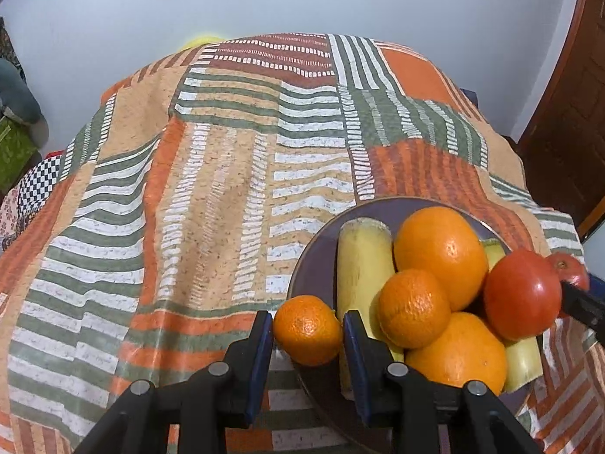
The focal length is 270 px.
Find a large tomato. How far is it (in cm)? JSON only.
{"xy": [522, 293], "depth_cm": 9.7}
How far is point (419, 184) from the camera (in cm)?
25.0
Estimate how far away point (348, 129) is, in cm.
27.7
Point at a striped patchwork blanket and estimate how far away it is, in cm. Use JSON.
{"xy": [177, 214], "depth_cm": 17.3}
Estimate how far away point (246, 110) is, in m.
0.258
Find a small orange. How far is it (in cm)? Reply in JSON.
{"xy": [307, 330], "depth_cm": 11.0}
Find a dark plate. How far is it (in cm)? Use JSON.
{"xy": [314, 271], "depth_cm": 16.8}
